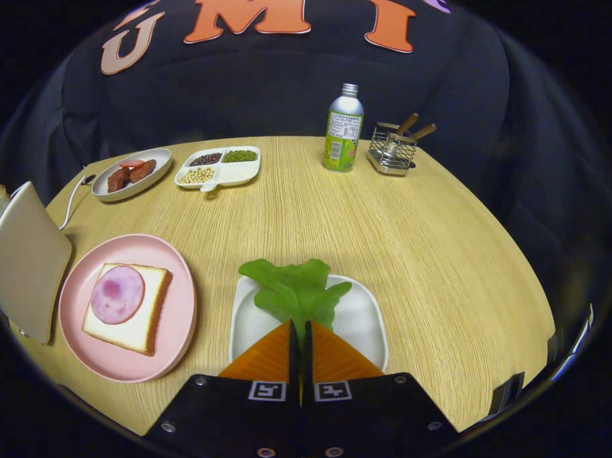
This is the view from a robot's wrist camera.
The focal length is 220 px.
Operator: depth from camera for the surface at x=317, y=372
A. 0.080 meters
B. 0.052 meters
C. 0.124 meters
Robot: A. 0.080 meters
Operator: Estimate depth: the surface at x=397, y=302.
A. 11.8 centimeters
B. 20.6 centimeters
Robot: B. 20.6 centimeters
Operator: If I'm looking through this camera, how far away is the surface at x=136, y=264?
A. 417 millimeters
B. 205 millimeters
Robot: B. 205 millimeters
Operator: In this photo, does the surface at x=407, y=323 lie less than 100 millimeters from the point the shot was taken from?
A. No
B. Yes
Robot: A. No
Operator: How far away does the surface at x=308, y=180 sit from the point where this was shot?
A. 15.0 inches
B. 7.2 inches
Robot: A. 15.0 inches
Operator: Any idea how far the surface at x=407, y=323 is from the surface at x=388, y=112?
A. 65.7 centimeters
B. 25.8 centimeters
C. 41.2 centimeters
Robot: A. 65.7 centimeters
